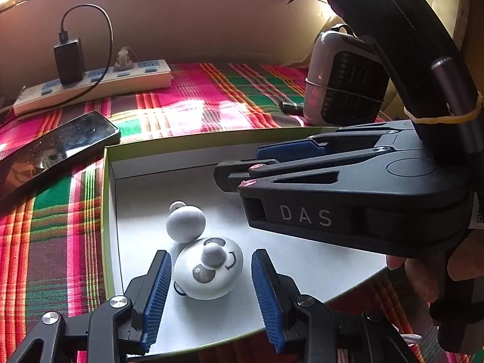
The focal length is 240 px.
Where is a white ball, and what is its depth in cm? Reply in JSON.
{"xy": [186, 225], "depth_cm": 14.5}
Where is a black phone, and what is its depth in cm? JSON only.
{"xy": [23, 171], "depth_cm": 17.8}
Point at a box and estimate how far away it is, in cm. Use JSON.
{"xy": [147, 176], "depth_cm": 19.5}
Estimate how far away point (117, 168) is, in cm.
18.2
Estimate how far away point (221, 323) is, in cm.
12.3
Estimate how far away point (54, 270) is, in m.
0.134
